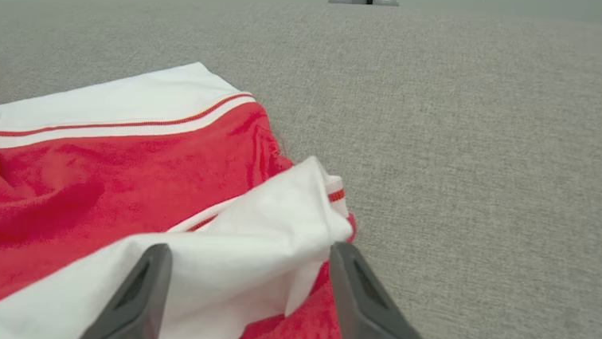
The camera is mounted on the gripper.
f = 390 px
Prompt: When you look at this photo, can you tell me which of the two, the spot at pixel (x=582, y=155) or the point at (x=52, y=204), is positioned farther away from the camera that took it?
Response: spot at pixel (x=582, y=155)

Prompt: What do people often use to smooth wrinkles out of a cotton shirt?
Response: An iron

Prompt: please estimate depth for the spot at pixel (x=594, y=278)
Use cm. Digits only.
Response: 16.6

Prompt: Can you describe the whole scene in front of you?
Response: A red and white piece of fabric with stripes lies on a plain grey textured surface. Two dark gripper fingers reach in from the bottom, with a raised fold of the white part between them. The rest of the surface is mostly empty.

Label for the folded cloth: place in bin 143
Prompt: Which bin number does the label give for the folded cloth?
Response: 143

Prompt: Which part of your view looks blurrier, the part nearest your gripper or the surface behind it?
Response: The part nearest the gripper

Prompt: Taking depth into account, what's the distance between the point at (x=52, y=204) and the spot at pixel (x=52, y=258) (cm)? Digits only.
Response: 2.4

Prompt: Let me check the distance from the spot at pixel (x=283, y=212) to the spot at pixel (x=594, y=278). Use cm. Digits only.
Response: 13.5

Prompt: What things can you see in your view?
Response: Red and white fabric, grey surface, gripper fingers

